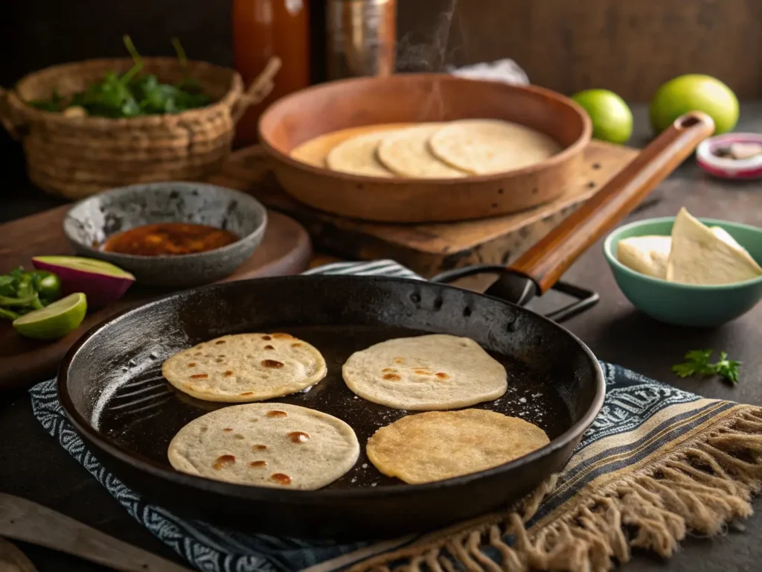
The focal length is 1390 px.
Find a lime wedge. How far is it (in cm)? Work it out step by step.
Location: (53, 318)
Edge pixels: (18, 331), (87, 305)
Size in the image = √((87 − 18)² + (331 − 305)²) = 74 px
Real size ≈ 4.5 cm
Distance from the camera = focal length × real size / size in the image = 1390 × 4.5 / 74 = 84.5 cm
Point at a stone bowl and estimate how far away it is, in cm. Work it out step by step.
Location: (168, 210)
Edge pixels: (63, 225), (263, 232)
Size in the image = √((263 − 63)² + (232 − 225)²) = 200 px
Real size ≈ 14.3 cm
Distance from the camera = focal length × real size / size in the image = 1390 × 14.3 / 200 = 99.4 cm
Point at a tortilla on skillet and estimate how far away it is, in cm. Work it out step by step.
Location: (266, 447)
Edge pixels: (170, 445), (359, 448)
Size in the image = √((359 − 170)² + (448 − 445)²) = 189 px
Real size ≈ 10.0 cm
Distance from the camera = focal length × real size / size in the image = 1390 × 10.0 / 189 = 73.5 cm
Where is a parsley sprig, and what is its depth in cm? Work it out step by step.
Location: (707, 368)
Edge pixels: (673, 366), (737, 369)
Size in the image = √((737 − 673)² + (369 − 366)²) = 64 px
Real size ≈ 4.1 cm
Distance from the camera = focal length × real size / size in the image = 1390 × 4.1 / 64 = 89.0 cm
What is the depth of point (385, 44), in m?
1.265
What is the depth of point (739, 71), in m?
1.497
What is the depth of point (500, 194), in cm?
102.2
